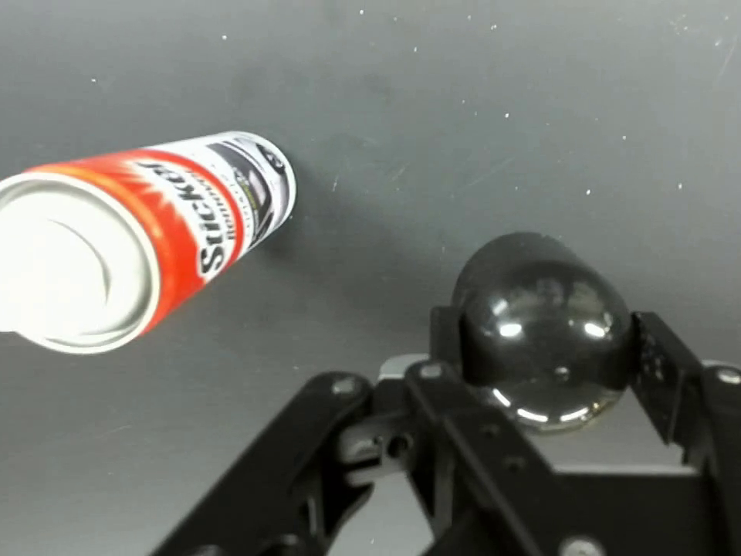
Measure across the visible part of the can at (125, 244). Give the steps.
Real span ≈ 5.5 cm
Edges: (109, 154), (142, 335)
Apparent span = √((142 - 109)² + (335 - 154)²) = 184 px
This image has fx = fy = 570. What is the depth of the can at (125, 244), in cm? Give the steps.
Depth = focal length × real span / apparent span = 570 × 5.5 / 184 = 17.0 cm
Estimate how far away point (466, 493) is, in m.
0.094
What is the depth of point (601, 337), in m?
0.152
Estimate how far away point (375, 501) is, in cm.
35.7
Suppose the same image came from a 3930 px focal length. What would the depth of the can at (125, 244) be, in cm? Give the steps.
Depth = focal length × real span / apparent span = 3930 × 5.5 / 184 = 117.5 cm
